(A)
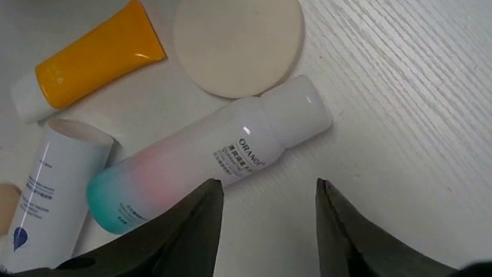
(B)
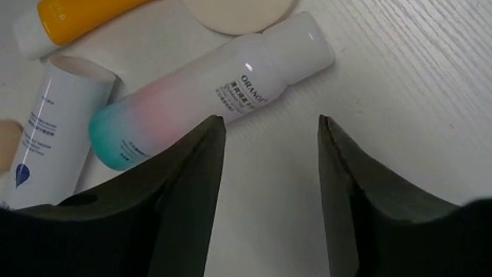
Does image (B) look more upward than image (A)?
No.
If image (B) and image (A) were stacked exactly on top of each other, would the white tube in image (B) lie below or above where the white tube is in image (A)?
Above.
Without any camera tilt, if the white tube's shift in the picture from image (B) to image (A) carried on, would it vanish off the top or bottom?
Bottom.
